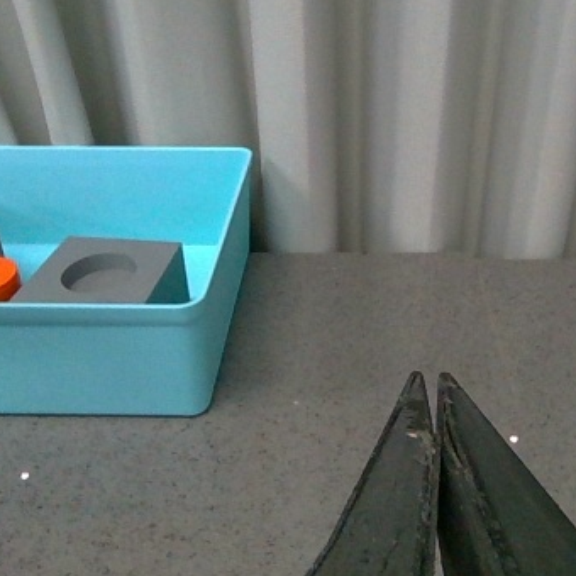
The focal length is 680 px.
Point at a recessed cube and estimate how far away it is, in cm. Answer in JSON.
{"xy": [90, 271], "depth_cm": 48.8}
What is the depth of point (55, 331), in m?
0.412
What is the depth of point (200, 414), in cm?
46.2
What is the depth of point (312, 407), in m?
0.468
